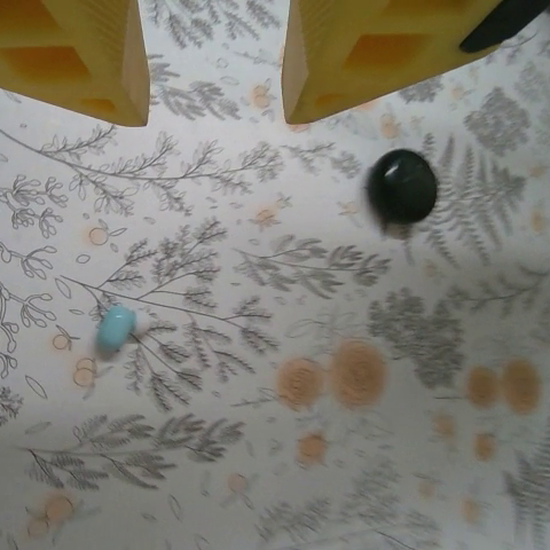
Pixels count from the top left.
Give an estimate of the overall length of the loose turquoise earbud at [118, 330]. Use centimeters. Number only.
2.2
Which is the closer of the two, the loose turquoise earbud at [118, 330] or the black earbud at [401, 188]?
loose turquoise earbud
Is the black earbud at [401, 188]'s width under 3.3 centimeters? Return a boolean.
False
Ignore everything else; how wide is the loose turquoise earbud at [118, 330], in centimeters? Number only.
1.4
